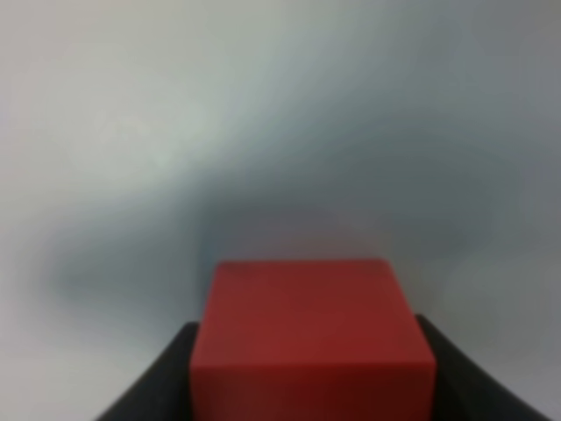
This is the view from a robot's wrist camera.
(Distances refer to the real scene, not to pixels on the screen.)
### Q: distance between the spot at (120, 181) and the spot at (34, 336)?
49 millimetres.

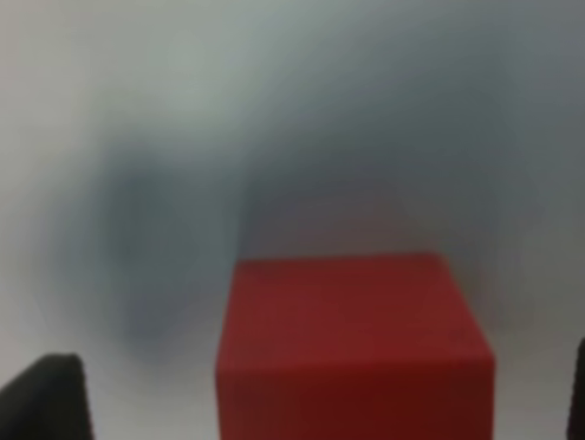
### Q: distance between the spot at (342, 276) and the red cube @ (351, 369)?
32 millimetres.

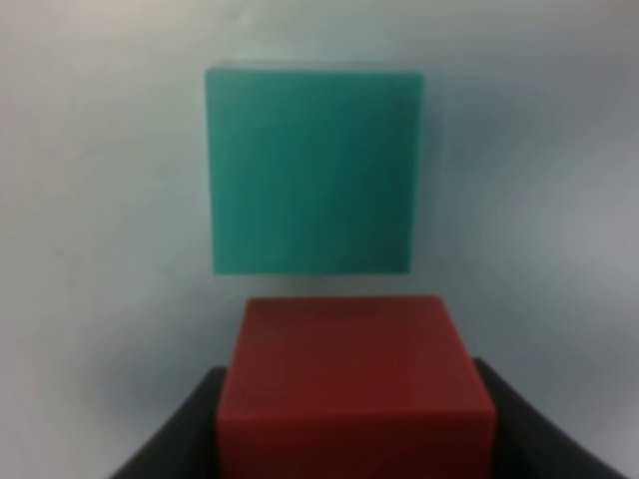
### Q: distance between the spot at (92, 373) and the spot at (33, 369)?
15 millimetres.

